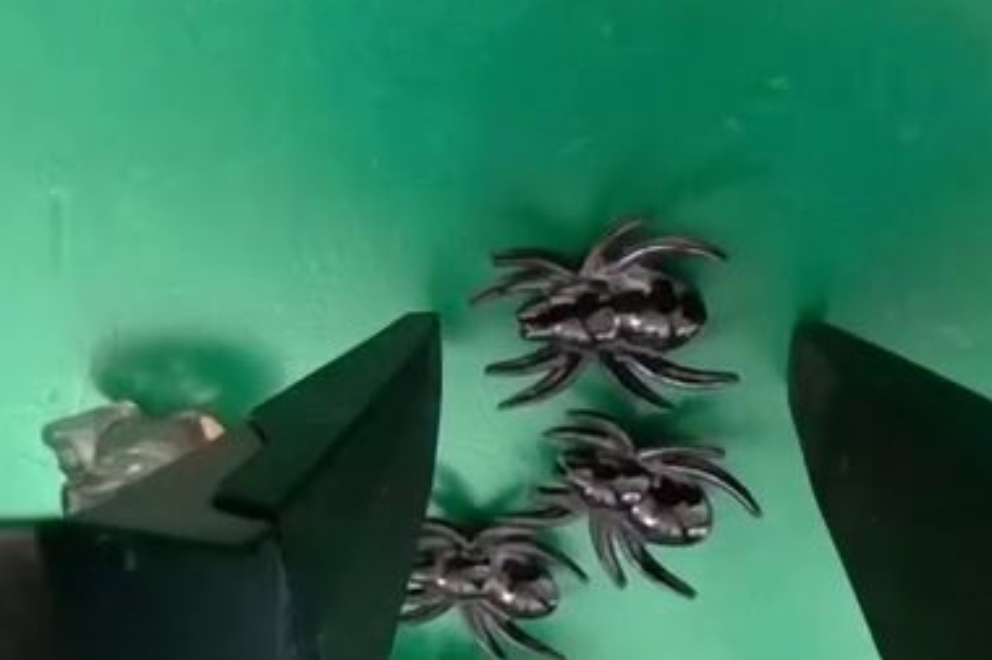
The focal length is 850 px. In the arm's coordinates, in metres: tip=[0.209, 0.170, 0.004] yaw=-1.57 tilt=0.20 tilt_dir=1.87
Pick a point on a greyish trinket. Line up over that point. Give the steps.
Greyish trinket: pixel (132, 441)
Going straight down, the gripper lands at: (630, 352)
Gap right in the picture ≈ -0.061 m
Gap up in the picture ≈ -0.010 m
Picture right, in the arm's axes = (cos(yaw), sin(yaw)) = (cos(-1.57), sin(-1.57)) = (0.001, -1.000)
Picture up, in the arm's axes = (-sin(yaw), cos(yaw)) = (1.000, 0.001)
Move = gap right × picture right + gap up × picture up = -0.061 × (0.001, -1.000) + (-0.010) × (1.000, 0.001) = (-0.010, 0.061) m
Target = tip + move = (0.209, 0.170) + (-0.010, 0.061) = (0.199, 0.231) m
Distance to move = √((-0.010)² + 0.061²) = 0.062 m
Lined up before moving (within 0.02 m)? 0.062 ≥ 0.02, so no
